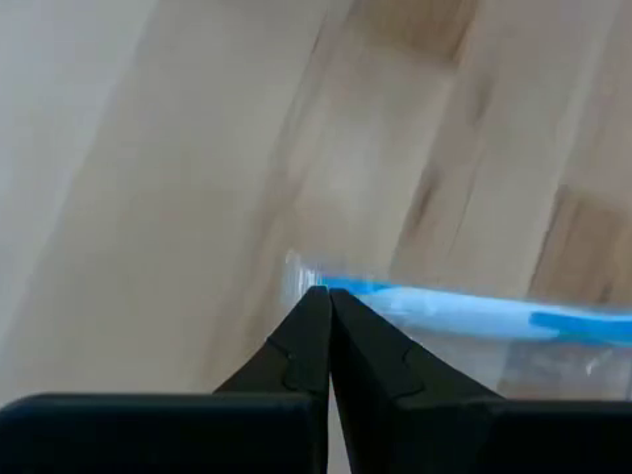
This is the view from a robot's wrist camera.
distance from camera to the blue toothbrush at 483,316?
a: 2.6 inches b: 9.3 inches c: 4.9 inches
c
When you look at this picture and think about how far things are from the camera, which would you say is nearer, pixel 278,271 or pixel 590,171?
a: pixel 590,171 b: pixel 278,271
b
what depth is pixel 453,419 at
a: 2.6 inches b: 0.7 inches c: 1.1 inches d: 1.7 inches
d
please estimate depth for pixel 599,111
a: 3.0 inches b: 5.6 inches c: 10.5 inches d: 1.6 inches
b
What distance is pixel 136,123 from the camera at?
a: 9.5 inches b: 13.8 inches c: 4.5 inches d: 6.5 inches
c
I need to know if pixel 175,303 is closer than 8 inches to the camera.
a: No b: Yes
b
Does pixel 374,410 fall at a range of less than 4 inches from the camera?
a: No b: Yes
b
